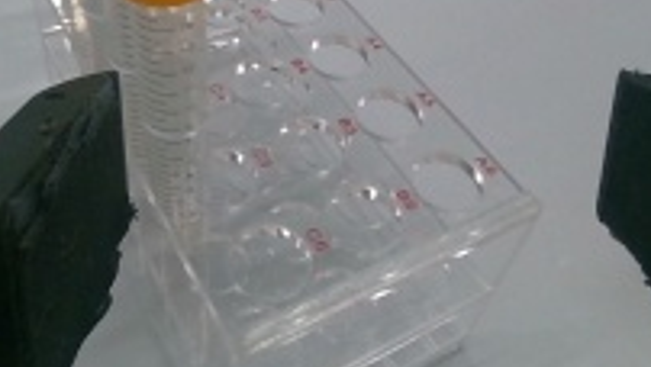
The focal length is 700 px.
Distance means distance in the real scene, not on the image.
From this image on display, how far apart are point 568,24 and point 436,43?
70 millimetres

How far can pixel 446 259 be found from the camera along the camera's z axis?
157 millimetres

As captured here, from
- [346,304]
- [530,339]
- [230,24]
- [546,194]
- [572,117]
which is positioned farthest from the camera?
[572,117]

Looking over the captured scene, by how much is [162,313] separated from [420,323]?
7.6 cm

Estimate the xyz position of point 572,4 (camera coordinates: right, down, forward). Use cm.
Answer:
(12.0, -8.7, 33.8)

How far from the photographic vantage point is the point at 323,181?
0.541 feet

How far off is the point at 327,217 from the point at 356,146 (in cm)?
2.2

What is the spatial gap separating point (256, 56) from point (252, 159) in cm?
3.6

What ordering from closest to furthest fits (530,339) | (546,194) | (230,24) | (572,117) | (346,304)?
(346,304)
(230,24)
(530,339)
(546,194)
(572,117)

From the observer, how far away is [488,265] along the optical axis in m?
0.182

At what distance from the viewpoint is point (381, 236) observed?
0.156 m

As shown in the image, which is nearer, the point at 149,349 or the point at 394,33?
the point at 149,349

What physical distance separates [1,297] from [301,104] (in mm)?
118

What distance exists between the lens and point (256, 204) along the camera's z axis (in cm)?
15.9

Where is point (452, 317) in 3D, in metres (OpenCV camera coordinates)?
(0.034, 0.036, 0.198)

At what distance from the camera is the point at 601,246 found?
251mm

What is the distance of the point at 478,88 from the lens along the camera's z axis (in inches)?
11.54

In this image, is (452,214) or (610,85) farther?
(610,85)

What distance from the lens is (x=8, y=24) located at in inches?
11.14

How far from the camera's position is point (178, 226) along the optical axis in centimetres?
15.3

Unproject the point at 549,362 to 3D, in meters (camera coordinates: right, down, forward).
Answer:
(0.068, 0.053, 0.222)

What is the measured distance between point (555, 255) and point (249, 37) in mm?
130

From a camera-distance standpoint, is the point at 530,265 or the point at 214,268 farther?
the point at 530,265
